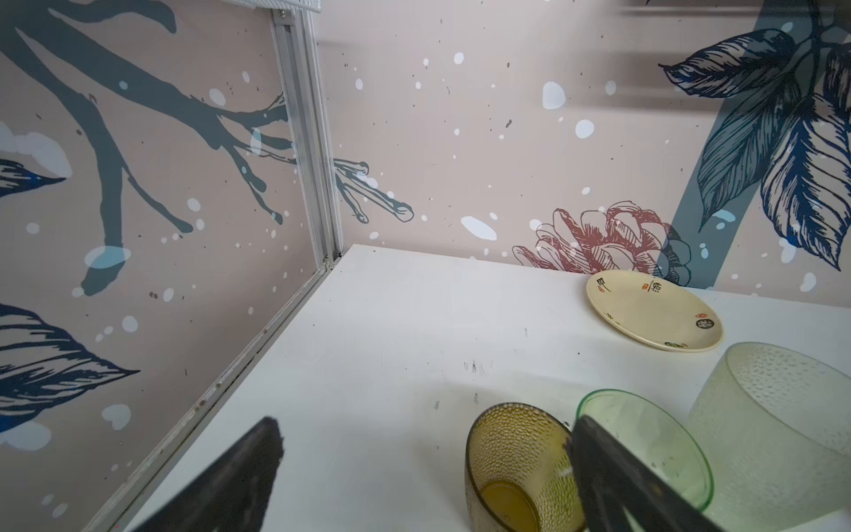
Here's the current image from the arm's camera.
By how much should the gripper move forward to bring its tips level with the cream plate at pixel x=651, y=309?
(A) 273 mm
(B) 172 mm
A
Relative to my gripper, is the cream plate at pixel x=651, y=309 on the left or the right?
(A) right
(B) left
A
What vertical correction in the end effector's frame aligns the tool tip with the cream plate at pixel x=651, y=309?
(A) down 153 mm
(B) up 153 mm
A
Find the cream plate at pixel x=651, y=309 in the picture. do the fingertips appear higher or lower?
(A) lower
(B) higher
A
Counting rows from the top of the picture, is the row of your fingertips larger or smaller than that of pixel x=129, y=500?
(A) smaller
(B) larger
A
